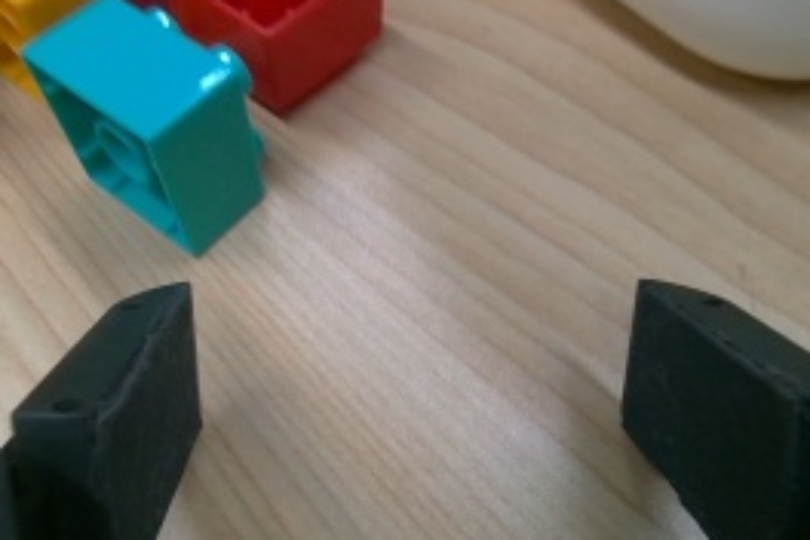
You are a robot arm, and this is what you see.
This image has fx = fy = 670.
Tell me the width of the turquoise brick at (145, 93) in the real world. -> 4.2 cm
